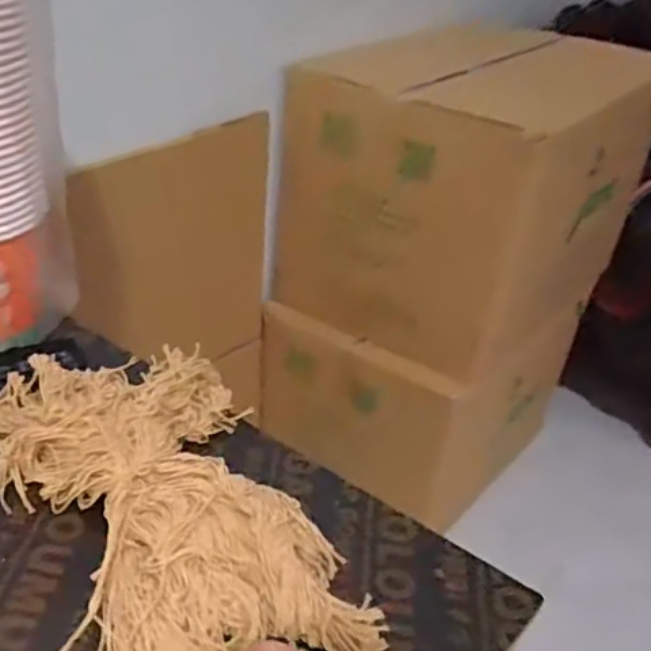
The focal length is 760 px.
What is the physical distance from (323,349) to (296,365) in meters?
0.071

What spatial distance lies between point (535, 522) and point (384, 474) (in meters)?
0.392

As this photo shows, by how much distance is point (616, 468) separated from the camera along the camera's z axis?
188.7 centimetres

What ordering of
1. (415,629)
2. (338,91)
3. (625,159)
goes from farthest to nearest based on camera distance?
(625,159) > (338,91) > (415,629)

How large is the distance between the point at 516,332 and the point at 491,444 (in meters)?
0.263

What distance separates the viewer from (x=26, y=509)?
0.547 meters

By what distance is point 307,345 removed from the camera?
1528 mm

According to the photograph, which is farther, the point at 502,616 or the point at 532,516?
the point at 532,516

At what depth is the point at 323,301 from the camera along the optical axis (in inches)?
58.15

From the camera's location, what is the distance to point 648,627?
5.519ft

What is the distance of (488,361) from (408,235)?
11.62 inches

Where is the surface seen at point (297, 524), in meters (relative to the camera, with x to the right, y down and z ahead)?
(-0.019, 0.137, 0.516)

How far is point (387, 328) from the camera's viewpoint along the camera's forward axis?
1.449 meters

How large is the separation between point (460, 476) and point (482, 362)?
0.265m

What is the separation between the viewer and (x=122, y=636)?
44.5cm

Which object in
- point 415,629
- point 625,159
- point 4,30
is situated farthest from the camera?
point 625,159

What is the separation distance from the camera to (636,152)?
1.592 m

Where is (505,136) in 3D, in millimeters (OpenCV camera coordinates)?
(248, -260, 1145)

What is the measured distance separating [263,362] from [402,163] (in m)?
0.512

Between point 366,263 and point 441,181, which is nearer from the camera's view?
point 441,181

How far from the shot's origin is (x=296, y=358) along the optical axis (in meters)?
1.544

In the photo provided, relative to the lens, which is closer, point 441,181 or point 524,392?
point 441,181

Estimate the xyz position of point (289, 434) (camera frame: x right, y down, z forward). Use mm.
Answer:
(-75, 230, 1590)
